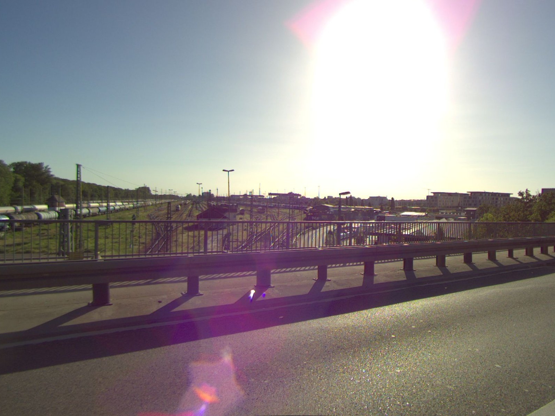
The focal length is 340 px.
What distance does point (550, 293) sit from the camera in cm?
612

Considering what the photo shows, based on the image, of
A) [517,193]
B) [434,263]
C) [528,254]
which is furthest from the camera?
[517,193]

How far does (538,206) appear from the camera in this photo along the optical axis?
50.7 meters

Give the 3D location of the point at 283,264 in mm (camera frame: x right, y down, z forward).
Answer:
(125, 989, 6210)

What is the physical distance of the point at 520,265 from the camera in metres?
9.45

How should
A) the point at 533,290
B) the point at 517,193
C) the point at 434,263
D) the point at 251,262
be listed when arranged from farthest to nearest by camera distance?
the point at 517,193
the point at 434,263
the point at 533,290
the point at 251,262

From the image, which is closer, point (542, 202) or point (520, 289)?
point (520, 289)

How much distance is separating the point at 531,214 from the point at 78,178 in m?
70.6

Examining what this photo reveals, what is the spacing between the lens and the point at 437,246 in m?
8.56

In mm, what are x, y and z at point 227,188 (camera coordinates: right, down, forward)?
(-4840, -1843, 33649)

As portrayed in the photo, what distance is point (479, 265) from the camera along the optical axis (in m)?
8.98

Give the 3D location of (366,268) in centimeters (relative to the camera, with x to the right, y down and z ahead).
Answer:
(201, 130, 755)

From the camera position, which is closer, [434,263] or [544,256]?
[434,263]

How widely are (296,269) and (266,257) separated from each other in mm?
1709

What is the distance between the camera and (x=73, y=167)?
176 ft

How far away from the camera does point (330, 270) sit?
7.68 m

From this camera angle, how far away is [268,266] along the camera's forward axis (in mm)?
6239

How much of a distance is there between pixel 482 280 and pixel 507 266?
2593mm

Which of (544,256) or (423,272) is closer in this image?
(423,272)

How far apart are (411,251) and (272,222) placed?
3.74 metres

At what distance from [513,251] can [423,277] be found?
7059mm

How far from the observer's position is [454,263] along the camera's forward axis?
8950 mm

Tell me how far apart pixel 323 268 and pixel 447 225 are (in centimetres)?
896
